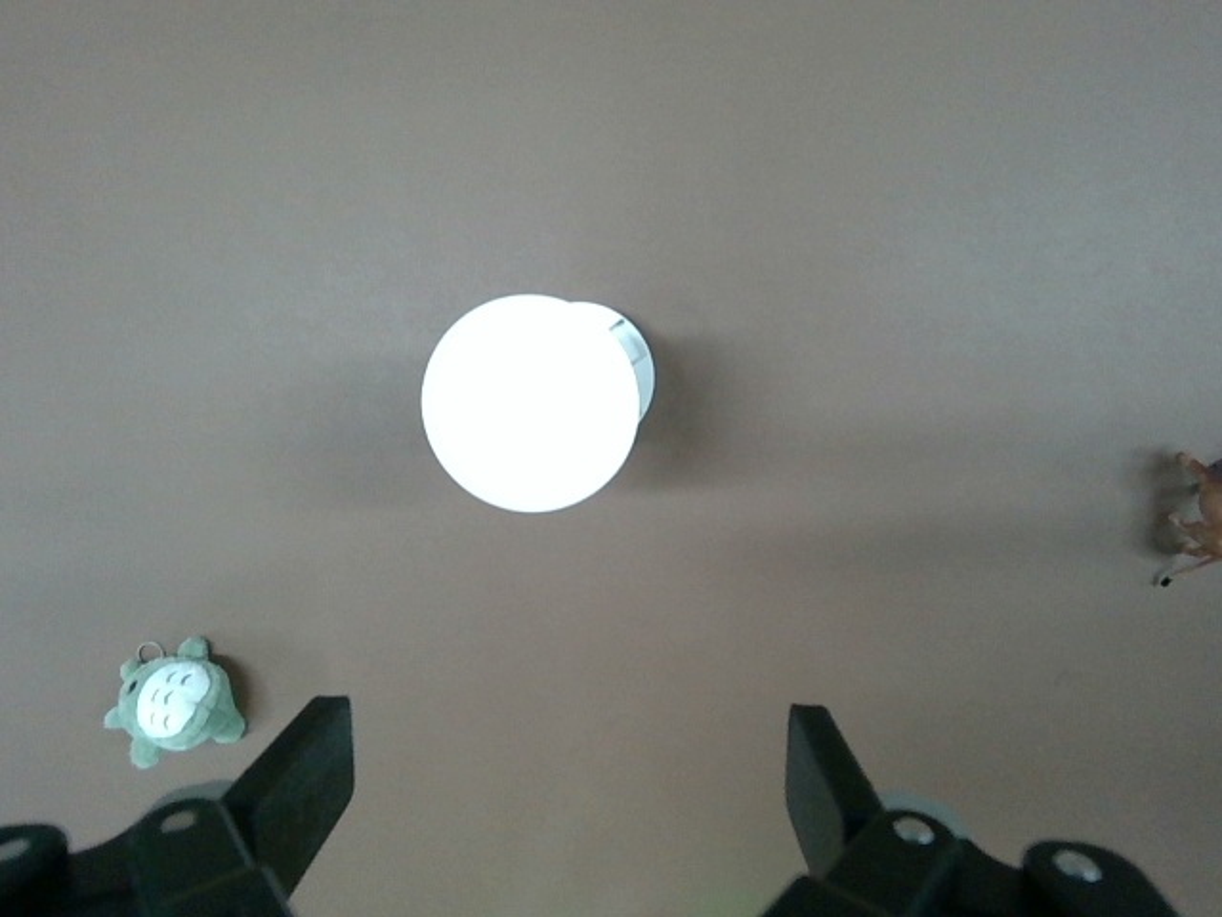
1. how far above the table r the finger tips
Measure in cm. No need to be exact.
47cm
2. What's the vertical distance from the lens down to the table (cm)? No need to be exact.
62cm
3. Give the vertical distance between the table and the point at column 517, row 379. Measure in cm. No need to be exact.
23cm
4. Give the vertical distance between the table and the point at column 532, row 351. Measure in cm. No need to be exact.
23cm
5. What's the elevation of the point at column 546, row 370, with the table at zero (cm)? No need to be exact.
23cm
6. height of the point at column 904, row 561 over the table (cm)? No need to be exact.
0cm
